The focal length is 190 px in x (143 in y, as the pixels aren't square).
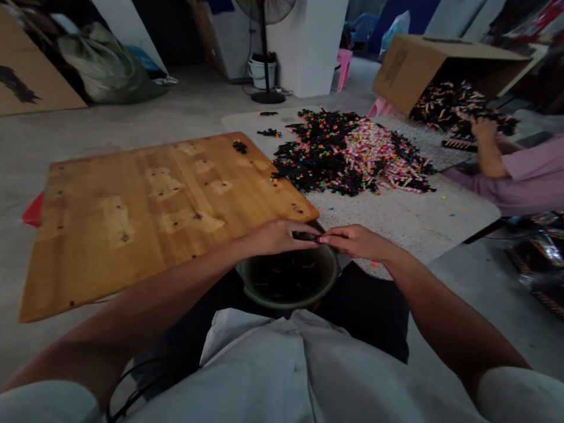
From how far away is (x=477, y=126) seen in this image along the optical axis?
0.688m

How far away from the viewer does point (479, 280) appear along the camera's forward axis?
0.959 meters

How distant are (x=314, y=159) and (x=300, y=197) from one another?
201mm

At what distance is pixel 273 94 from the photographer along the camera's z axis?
83.79 inches

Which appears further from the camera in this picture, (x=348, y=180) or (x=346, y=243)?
(x=348, y=180)

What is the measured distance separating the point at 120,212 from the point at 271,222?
1.668 feet

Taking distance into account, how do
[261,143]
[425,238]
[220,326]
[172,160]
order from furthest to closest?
[261,143] > [172,160] > [425,238] > [220,326]

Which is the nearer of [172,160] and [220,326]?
[220,326]

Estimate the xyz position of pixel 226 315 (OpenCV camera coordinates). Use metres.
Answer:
(-0.118, 0.302, 0.417)

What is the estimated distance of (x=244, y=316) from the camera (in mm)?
417

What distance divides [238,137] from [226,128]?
0.195 metres

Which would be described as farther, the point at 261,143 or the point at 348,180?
the point at 261,143

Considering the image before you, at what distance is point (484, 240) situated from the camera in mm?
1086

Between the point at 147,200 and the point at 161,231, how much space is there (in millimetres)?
157

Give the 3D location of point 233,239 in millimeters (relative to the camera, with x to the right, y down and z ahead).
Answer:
(-81, 66, 336)

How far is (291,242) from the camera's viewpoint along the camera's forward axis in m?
0.330

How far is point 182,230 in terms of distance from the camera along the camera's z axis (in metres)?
0.541

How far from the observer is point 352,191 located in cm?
63.2

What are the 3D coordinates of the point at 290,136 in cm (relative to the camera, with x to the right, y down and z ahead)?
(4.5, -46.0, 87.0)

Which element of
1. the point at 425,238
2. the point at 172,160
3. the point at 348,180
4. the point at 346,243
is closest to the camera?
the point at 346,243

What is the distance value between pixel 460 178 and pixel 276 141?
0.880 meters

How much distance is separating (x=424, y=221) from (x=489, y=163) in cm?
43.3

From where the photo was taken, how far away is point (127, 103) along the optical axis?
1992mm
